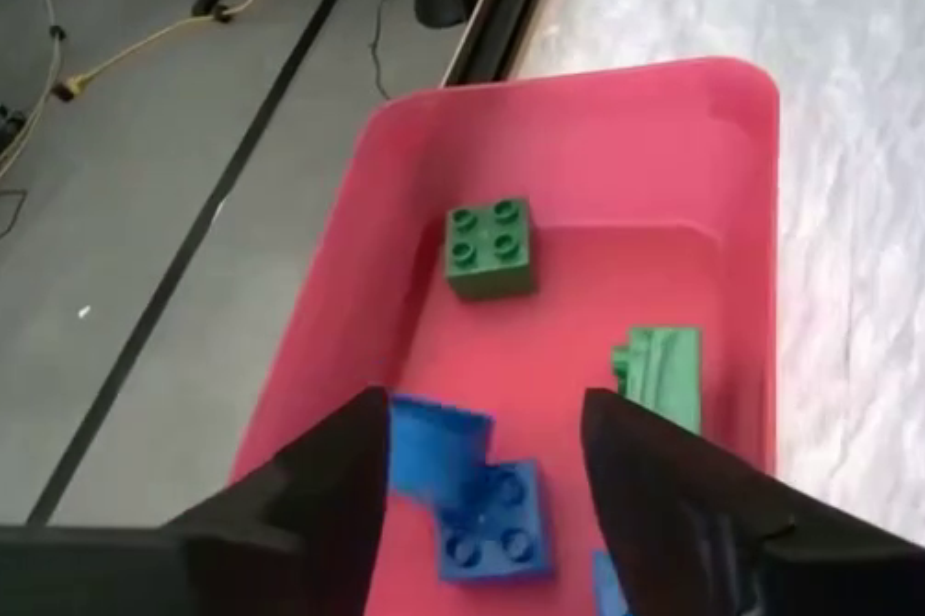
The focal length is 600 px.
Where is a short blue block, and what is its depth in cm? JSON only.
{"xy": [442, 433], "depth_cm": 16.7}
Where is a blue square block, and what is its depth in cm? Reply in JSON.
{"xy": [491, 534], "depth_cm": 17.5}
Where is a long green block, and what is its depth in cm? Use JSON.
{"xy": [659, 359], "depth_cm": 16.6}
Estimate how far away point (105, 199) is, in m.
1.939
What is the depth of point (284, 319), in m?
1.414
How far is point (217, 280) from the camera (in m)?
1.557
